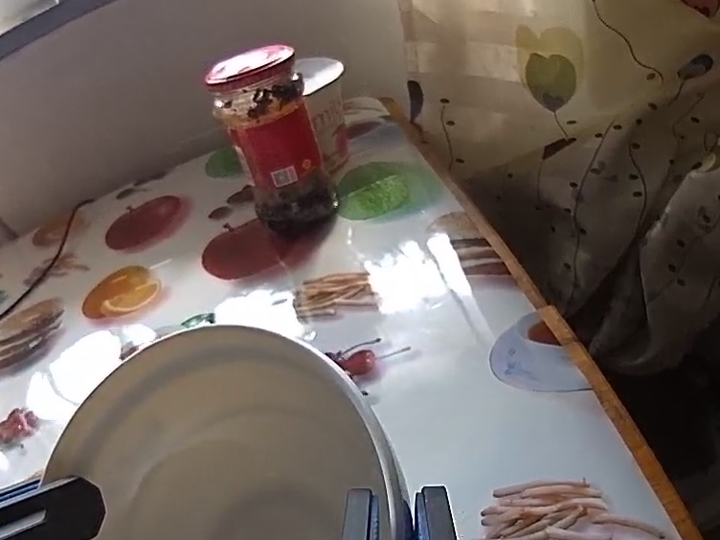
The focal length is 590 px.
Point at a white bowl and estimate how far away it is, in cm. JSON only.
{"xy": [224, 446], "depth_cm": 15.6}
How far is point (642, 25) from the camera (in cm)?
41.9
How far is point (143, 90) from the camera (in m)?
0.554
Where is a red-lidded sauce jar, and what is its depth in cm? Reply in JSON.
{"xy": [256, 87], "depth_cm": 35.6}
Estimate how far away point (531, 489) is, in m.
0.253
